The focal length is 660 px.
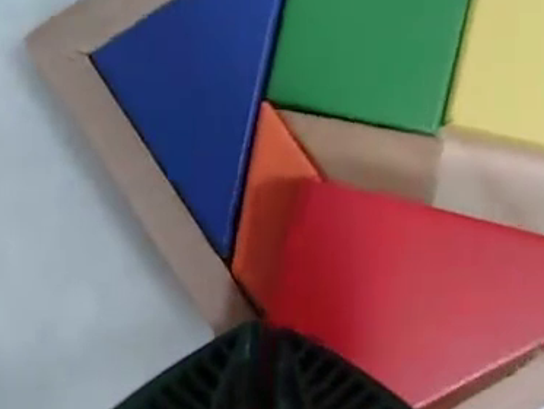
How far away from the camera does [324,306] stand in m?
0.131

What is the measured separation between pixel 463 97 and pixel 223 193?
0.052 meters

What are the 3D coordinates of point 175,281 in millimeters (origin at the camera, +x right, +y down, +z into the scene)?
(-21, 17, 143)

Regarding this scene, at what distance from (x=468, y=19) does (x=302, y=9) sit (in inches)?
1.32

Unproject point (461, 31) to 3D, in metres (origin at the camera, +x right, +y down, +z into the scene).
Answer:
(0.038, -0.035, 0.135)

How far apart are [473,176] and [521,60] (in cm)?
2.5

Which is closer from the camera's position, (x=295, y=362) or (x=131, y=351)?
(x=295, y=362)

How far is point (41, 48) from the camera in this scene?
136mm

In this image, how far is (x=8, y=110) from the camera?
0.144m

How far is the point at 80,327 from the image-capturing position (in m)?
0.143

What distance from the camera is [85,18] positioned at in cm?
13.6

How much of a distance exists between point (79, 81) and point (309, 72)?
0.046 metres

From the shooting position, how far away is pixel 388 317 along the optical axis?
5.14 inches

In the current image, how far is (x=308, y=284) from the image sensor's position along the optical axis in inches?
5.14

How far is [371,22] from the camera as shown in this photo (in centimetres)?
13.5

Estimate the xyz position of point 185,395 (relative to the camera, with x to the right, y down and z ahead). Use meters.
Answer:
(-0.014, 0.031, 0.106)

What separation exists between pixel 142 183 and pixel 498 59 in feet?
0.250

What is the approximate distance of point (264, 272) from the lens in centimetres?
13.5

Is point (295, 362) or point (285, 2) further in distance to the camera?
point (285, 2)

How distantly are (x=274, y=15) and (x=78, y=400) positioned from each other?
9.2 centimetres
